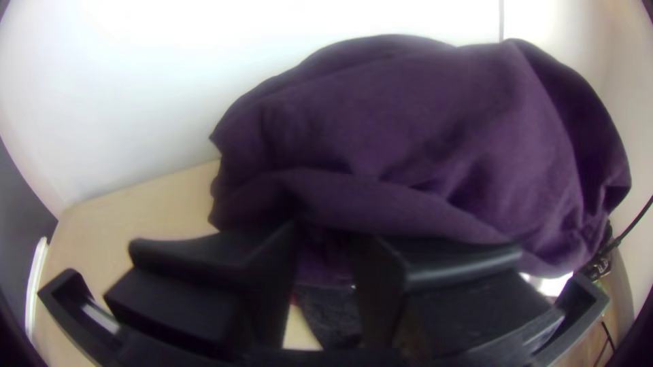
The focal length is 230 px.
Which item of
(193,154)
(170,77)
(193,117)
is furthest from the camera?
(193,154)

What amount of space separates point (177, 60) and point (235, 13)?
0.492 feet

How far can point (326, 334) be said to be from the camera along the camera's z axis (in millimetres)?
147

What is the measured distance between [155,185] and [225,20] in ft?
1.12

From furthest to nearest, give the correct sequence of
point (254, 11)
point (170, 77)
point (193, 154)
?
point (193, 154) → point (170, 77) → point (254, 11)

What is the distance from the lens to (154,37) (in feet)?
1.04

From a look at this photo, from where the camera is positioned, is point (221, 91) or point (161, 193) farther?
point (221, 91)

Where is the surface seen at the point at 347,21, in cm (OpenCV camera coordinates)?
(3.6, -24.2, 37.0)

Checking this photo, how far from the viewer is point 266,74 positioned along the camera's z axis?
1.379 ft

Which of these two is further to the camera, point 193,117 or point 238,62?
point 193,117

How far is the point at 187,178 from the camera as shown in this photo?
1.193ft

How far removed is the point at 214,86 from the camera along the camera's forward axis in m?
0.42

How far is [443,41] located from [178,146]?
65.7cm

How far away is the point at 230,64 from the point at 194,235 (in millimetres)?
309

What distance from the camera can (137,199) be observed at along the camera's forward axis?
1.162 ft

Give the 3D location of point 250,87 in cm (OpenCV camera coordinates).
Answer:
(-15.2, -13.6, 43.4)

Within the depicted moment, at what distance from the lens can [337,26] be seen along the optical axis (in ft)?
1.23

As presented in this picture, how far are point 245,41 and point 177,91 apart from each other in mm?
186

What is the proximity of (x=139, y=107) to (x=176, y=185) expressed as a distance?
0.776 ft

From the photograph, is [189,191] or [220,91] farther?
[220,91]

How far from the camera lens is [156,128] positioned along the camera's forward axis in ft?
1.48

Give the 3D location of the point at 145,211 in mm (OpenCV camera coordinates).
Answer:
(-334, 102, 324)

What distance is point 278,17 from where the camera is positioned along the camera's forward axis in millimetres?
350
